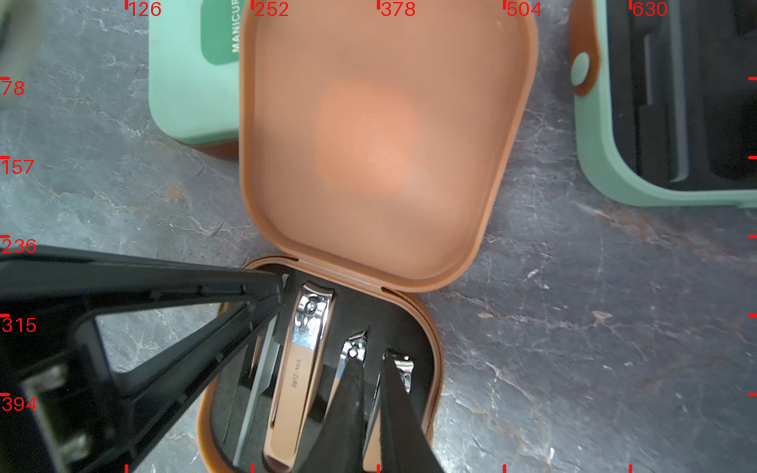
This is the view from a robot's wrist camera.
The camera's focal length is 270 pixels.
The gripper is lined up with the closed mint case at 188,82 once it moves 0.10 meters to the left and 0.09 meters up.
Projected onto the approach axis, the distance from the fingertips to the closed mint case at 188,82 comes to 0.09 meters.
